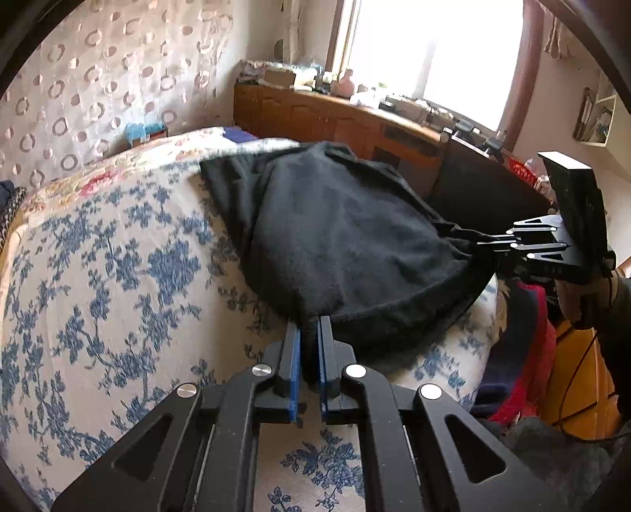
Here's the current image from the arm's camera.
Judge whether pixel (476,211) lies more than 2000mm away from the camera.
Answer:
No
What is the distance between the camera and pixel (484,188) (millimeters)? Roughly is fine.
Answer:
Looking through the camera, pixel (484,188) is about 628mm away.
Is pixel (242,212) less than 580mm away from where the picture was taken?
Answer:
Yes
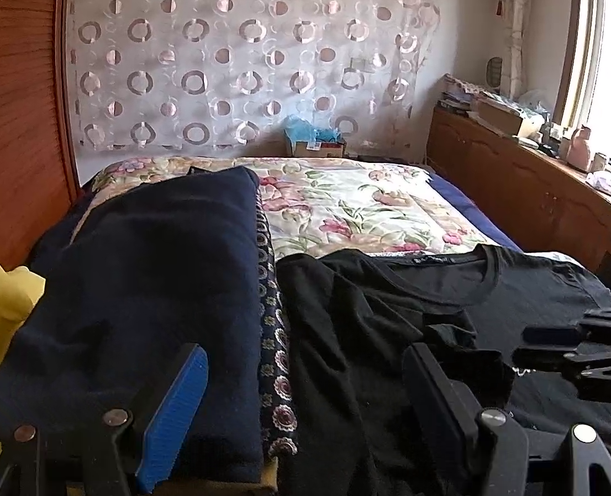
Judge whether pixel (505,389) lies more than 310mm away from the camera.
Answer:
No
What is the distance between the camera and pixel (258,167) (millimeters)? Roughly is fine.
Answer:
Looking through the camera, pixel (258,167) is about 1318mm away.
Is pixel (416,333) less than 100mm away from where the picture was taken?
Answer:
No
